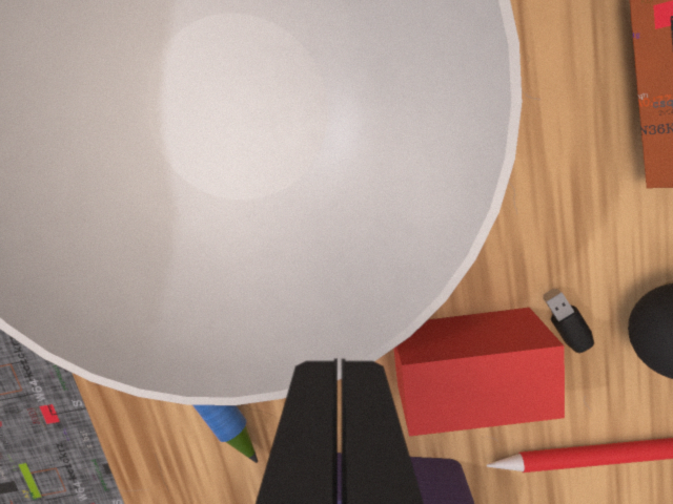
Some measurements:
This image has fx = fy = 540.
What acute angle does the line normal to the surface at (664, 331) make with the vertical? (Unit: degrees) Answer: 57
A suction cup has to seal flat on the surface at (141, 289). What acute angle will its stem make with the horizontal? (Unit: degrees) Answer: 29
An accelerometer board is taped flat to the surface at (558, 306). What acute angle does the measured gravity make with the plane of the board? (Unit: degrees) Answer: 89
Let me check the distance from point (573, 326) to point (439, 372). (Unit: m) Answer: 0.073
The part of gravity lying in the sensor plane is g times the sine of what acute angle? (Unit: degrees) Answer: 17
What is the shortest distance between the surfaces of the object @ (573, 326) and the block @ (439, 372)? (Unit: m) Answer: 0.006
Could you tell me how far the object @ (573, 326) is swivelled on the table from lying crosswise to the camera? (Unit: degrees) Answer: 55
